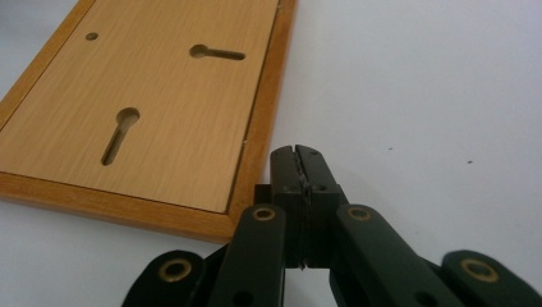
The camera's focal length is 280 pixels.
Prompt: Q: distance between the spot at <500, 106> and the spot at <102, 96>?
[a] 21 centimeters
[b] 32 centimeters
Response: a

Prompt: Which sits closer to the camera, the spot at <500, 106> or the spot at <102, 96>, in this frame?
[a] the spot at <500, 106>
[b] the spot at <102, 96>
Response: b

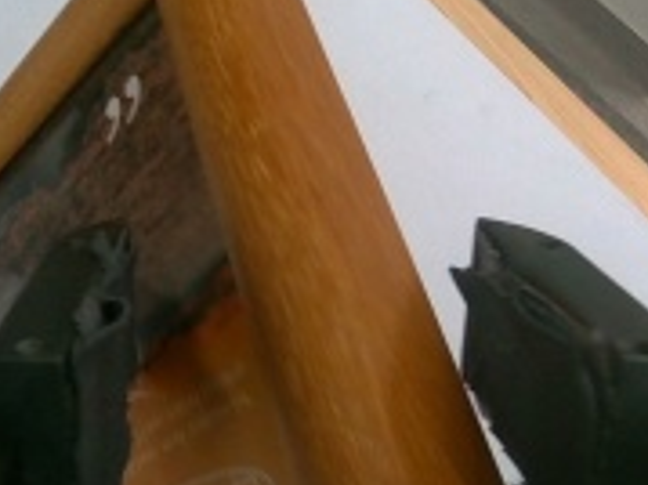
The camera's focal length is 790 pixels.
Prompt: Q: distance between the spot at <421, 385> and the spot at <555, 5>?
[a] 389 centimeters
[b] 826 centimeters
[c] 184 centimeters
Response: c

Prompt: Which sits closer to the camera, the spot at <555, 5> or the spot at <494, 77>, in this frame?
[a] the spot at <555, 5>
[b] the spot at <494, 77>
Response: b

